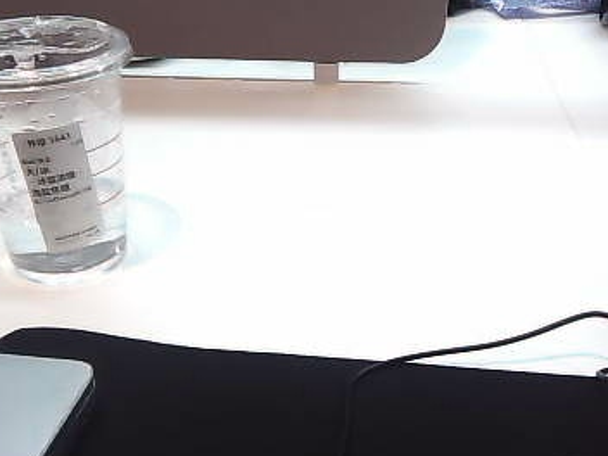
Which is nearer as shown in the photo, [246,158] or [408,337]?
[408,337]

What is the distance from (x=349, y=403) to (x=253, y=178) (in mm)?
249

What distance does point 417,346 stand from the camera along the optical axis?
1.222ft

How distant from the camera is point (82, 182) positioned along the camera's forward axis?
0.40 meters

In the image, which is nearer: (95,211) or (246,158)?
(95,211)

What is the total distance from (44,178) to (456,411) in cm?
22.5

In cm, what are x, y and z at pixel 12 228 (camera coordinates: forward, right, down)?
(41.0, -15.3, 0.1)

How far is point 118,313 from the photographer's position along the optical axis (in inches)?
15.68

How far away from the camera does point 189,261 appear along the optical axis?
443 millimetres

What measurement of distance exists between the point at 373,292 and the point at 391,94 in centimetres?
32.1

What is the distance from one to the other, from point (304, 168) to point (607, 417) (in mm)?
291

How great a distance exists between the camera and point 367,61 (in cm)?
70.2

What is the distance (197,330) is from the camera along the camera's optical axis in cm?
38.4

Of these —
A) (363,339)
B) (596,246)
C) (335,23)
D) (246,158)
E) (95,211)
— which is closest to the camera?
(363,339)

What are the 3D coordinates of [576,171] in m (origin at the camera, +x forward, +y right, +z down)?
(0.546, 0.186, -0.038)

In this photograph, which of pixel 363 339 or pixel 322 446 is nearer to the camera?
pixel 322 446

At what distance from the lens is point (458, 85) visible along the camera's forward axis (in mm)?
710

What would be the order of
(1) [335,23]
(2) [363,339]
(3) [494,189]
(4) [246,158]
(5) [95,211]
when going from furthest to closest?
1. (1) [335,23]
2. (4) [246,158]
3. (3) [494,189]
4. (5) [95,211]
5. (2) [363,339]

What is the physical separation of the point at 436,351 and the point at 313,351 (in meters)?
0.06

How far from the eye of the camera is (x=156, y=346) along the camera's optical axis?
364mm

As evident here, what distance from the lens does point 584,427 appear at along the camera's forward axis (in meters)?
0.31

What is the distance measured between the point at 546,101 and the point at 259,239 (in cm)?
32.9

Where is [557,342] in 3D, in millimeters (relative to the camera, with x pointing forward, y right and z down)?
(374, 120, 55)
